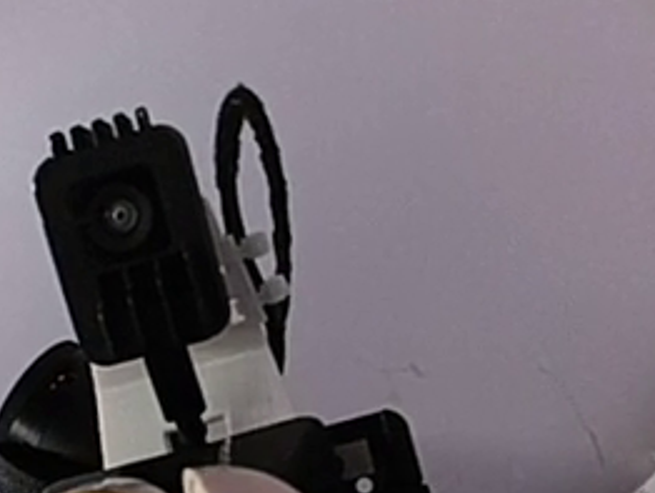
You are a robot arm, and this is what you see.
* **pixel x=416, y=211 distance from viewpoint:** 73.8 cm
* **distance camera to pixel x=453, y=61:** 74.5 cm
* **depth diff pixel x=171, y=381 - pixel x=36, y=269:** -49.5 cm
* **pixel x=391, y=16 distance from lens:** 73.6 cm
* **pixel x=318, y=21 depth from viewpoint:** 72.6 cm
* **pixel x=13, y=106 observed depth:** 68.8 cm
